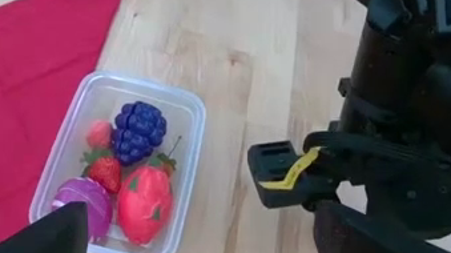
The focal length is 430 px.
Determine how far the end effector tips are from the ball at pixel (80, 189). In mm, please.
Distance is 261 mm.
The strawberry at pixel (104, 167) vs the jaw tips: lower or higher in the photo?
In the photo, the strawberry at pixel (104, 167) appears higher than the jaw tips.
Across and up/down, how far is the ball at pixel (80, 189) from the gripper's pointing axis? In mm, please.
The alignment correction needed for the ball at pixel (80, 189) in the end effector's frame is 82 mm to the left and 98 mm down.
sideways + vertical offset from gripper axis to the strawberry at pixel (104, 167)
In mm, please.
Shift 66 mm to the left and 92 mm down.
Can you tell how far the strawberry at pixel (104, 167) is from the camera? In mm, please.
388 mm.
